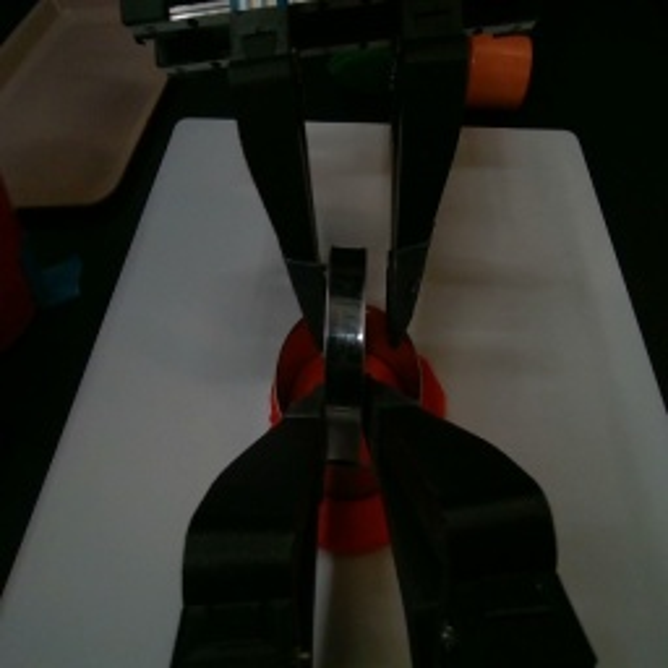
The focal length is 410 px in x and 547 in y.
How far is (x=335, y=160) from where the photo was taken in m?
0.23

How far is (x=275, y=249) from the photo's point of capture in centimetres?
20.8

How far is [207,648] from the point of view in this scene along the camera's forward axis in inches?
2.58

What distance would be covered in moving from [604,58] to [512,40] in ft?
0.30

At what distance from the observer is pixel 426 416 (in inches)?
4.33

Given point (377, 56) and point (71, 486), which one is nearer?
point (71, 486)

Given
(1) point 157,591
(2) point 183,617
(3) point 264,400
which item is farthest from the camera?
(3) point 264,400

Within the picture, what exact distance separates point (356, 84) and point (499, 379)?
16.8 cm

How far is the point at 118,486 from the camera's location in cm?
15.8

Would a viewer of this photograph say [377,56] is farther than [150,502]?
Yes

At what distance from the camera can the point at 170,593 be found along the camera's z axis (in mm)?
142

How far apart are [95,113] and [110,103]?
0.01 meters

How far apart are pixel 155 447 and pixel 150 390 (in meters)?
0.02

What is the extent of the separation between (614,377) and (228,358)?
16.7 centimetres

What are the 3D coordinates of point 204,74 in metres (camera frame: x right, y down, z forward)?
(-0.091, -0.138, 0.280)

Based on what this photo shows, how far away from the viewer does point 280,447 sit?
10.0cm

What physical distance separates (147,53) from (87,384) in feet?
0.68

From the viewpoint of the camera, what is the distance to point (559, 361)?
176 mm

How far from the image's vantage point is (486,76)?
23.7 centimetres

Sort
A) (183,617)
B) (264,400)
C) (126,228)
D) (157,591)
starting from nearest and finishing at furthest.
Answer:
(183,617) < (157,591) < (264,400) < (126,228)

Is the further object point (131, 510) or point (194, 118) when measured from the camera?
point (194, 118)

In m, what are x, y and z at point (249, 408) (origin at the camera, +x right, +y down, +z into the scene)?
(-0.037, 0.022, 0.171)

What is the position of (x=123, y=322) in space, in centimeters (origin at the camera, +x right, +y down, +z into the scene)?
(-10.1, -0.6, 19.1)
